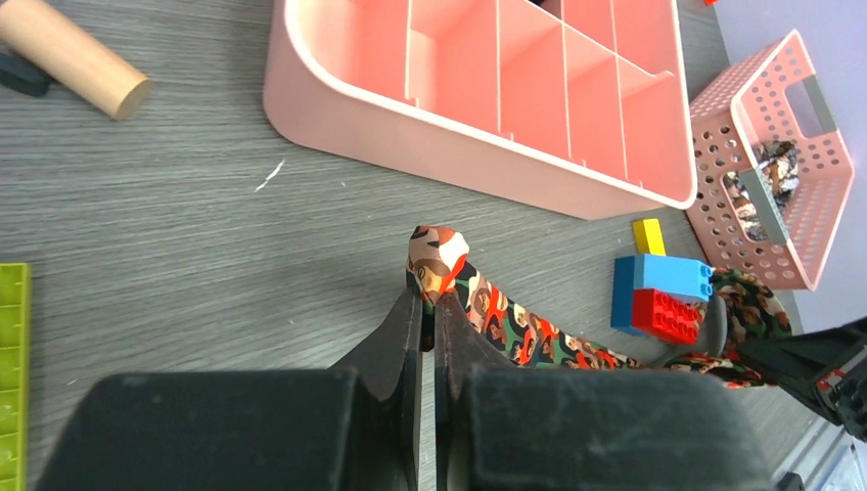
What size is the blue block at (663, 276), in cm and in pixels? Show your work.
Actual size ≈ 6.0 cm
Endpoints: (634, 273), (709, 283)
Size in the image = √((709 − 634)² + (283 − 273)²) = 76 px
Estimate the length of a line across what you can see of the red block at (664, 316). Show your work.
Actual size ≈ 3.5 cm
Endpoints: (656, 336), (673, 297)
Size in the image = √((673 − 656)² + (336 − 297)²) = 43 px
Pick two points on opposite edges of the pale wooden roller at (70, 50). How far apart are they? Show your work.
Actual size ≈ 2.3 cm
Endpoints: (53, 76), (84, 32)
Size in the image = √((84 − 53)² + (76 − 32)²) = 54 px
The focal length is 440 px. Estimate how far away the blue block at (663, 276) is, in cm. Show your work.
Distance = focal length × actual size / size in the image = 440 × 6.0 / 76 = 34.7 cm
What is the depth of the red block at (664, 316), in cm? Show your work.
Distance = focal length × actual size / size in the image = 440 × 3.5 / 43 = 35.8 cm
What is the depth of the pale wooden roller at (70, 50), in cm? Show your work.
Distance = focal length × actual size / size in the image = 440 × 2.3 / 54 = 18.7 cm
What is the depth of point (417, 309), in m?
0.127
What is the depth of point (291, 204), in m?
0.246
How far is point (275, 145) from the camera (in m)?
0.246
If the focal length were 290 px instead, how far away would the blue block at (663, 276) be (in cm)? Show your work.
Distance = focal length × actual size / size in the image = 290 × 6.0 / 76 = 22.9 cm
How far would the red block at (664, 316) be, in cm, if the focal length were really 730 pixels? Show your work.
Distance = focal length × actual size / size in the image = 730 × 3.5 / 43 = 59.4 cm
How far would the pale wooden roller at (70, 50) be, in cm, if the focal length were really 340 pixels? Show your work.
Distance = focal length × actual size / size in the image = 340 × 2.3 / 54 = 14.5 cm
